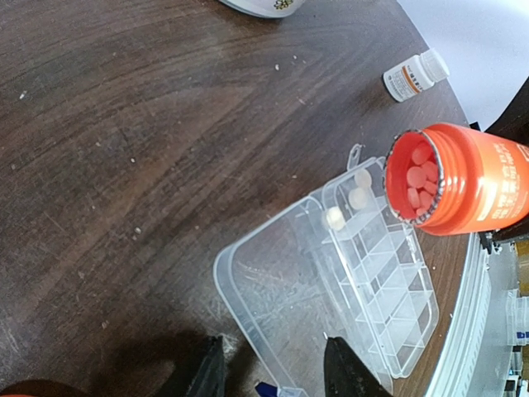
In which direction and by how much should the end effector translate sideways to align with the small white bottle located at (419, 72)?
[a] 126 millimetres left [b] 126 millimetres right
b
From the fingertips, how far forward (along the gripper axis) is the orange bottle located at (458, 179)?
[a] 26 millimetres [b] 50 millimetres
a
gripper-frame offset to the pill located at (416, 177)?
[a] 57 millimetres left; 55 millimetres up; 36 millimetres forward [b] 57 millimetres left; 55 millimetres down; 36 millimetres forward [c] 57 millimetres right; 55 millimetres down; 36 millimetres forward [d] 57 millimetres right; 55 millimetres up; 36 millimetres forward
d
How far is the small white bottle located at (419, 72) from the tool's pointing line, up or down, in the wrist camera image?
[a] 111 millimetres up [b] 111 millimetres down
a
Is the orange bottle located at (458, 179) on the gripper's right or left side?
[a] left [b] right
b
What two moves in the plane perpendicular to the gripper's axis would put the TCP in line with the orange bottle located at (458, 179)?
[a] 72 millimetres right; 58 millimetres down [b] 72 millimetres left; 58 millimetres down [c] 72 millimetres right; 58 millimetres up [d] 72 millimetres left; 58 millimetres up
c
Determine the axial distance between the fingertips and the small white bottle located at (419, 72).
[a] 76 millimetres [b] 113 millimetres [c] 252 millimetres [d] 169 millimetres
d
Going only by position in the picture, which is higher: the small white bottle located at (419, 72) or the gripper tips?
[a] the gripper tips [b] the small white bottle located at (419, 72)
b
